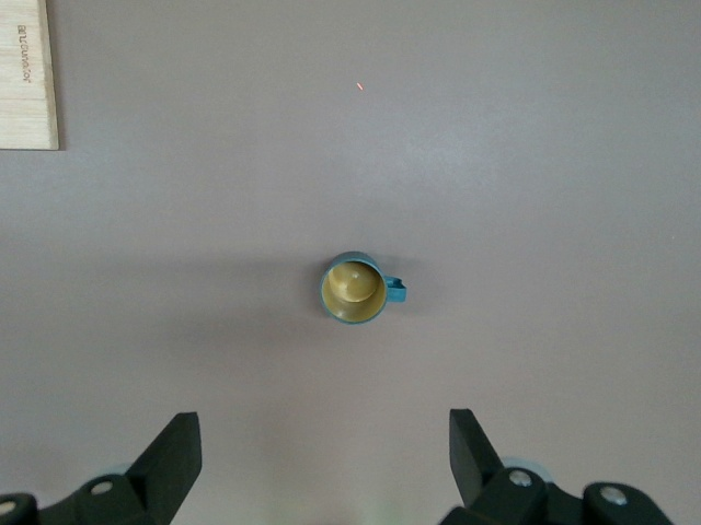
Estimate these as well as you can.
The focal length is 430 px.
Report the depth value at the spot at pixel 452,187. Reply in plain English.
The spot at pixel 452,187 is at a depth of 58.1 cm.
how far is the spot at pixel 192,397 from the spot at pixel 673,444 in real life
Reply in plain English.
In the real scene, the spot at pixel 673,444 and the spot at pixel 192,397 are separated by 73.0 cm, point to point.
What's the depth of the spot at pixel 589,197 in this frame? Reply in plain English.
The spot at pixel 589,197 is at a depth of 57.9 cm.
